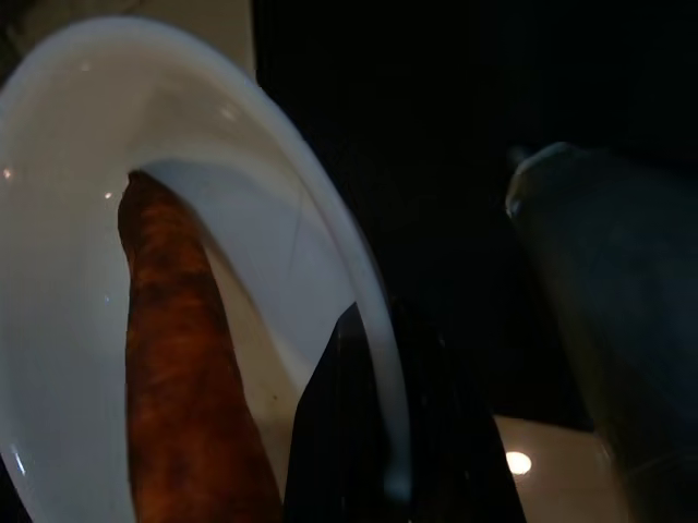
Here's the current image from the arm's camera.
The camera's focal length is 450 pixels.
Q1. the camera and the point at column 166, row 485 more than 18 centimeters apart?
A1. nope

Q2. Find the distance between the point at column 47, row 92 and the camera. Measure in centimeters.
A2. 11.3 centimeters

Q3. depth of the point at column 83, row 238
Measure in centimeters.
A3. 16.0 centimeters

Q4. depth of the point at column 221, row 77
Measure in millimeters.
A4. 77 millimeters

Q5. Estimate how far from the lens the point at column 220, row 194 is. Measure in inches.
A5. 5.1 inches

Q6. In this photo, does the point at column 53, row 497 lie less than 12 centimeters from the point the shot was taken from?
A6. nope

